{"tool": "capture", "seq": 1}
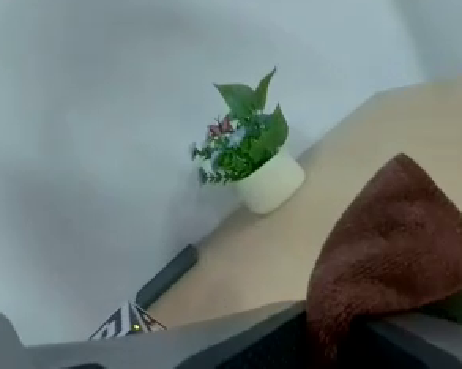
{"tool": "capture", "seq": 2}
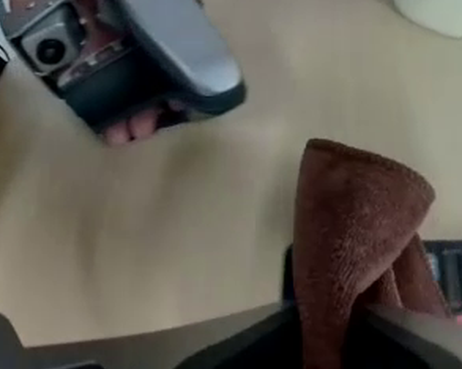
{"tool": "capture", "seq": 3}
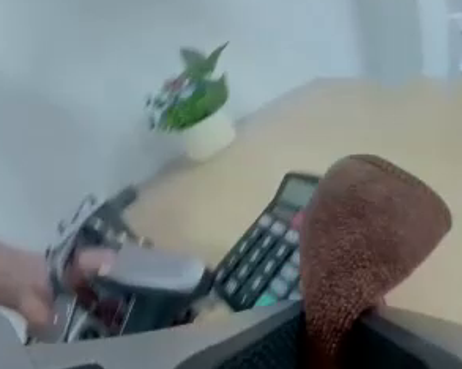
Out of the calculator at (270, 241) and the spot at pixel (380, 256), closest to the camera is the spot at pixel (380, 256).
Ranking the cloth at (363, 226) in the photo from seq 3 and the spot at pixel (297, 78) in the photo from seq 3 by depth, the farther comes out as the spot at pixel (297, 78) in the photo from seq 3.
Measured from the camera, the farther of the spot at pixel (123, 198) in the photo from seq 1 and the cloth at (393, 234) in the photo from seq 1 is the spot at pixel (123, 198) in the photo from seq 1.
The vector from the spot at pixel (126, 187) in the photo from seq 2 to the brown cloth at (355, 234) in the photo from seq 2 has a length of fifteen centimetres.
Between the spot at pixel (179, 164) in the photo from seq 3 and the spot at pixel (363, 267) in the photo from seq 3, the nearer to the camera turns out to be the spot at pixel (363, 267) in the photo from seq 3.
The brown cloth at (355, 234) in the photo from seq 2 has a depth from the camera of nine centimetres.
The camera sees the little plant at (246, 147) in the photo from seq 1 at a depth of forty centimetres.
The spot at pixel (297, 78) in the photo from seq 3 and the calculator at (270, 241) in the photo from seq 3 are seventy-three centimetres apart.
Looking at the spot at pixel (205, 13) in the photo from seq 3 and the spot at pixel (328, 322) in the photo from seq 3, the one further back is the spot at pixel (205, 13) in the photo from seq 3.
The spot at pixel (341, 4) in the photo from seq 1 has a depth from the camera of fifty-eight centimetres.
